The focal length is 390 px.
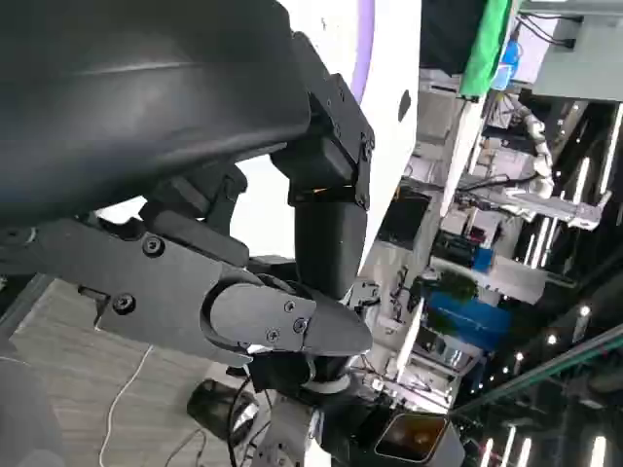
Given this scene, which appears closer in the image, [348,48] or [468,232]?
[348,48]

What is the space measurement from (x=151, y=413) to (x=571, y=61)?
196.7cm

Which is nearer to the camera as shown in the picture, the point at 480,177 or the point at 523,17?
the point at 523,17

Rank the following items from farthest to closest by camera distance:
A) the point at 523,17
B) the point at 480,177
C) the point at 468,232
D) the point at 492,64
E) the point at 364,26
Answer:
the point at 468,232 → the point at 480,177 → the point at 523,17 → the point at 492,64 → the point at 364,26

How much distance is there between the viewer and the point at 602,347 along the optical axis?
11.024 ft

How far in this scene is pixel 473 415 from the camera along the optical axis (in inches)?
199.29

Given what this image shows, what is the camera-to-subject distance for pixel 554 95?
4.107 ft

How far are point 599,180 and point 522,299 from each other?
5.505ft

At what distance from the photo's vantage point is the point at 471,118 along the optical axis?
1.259 m

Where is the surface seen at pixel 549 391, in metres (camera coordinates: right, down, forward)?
(2.646, 1.791, 4.310)

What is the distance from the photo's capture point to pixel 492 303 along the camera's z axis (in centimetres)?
513.9

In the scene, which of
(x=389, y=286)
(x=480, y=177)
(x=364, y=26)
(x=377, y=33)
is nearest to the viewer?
(x=364, y=26)

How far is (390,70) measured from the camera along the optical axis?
56.3cm

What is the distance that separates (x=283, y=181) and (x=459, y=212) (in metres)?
5.362

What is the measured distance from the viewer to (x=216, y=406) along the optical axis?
1609 millimetres

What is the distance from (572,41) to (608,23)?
11.3cm

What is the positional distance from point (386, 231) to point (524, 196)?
919mm

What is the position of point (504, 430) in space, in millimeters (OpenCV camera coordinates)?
(2378, 2488, 4799)

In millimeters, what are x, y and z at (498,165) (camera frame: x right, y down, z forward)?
(1733, -661, 3632)

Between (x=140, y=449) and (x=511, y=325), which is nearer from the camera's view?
(x=140, y=449)

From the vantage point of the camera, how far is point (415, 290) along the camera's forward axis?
4542 millimetres

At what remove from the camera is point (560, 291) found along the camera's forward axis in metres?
4.752

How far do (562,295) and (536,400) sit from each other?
1322 mm
